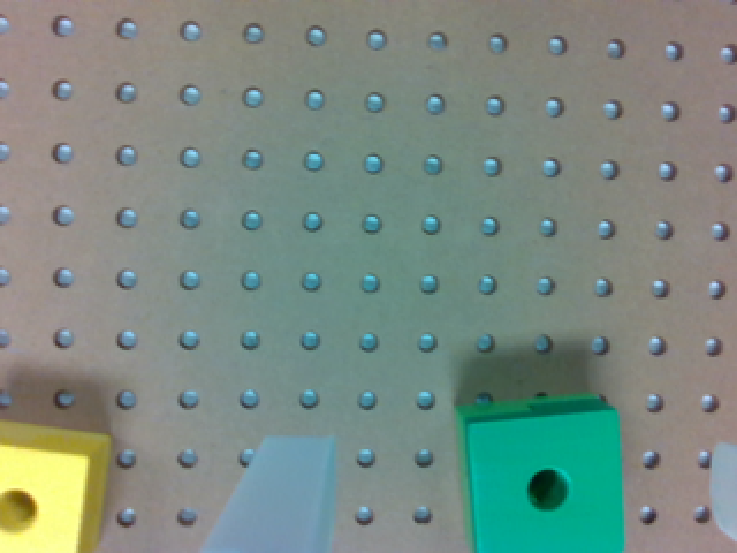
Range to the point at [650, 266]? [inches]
12.2
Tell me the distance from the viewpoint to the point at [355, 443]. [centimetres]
30.6
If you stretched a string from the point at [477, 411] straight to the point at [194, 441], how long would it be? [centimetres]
12.1
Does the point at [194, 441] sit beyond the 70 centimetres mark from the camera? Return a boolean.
false
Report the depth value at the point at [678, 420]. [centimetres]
31.6
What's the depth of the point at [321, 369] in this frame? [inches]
11.9
